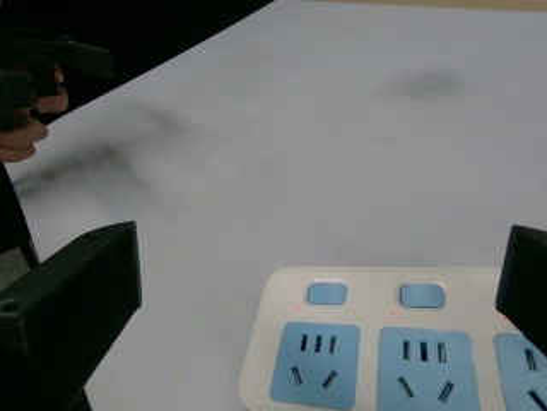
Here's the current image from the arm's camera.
Of point column 113, row 391 and point column 366, row 17, which is a longer way from the camera?
point column 366, row 17
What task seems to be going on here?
possibly handling or plugging into a power strip
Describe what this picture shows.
A wrist or gripper camera looks down at a pale surface with a white and blue power strip between two black gripper jaws, and part of a hand holding something dark is at the upper left.
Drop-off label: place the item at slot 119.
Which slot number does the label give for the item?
slot 119
What distance separates the strip located at column 380, row 341 from the camera in m?
0.150 m
please estimate depth for point column 460, row 314
I need it in m.
0.148 m
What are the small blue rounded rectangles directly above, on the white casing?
the blue socket panels
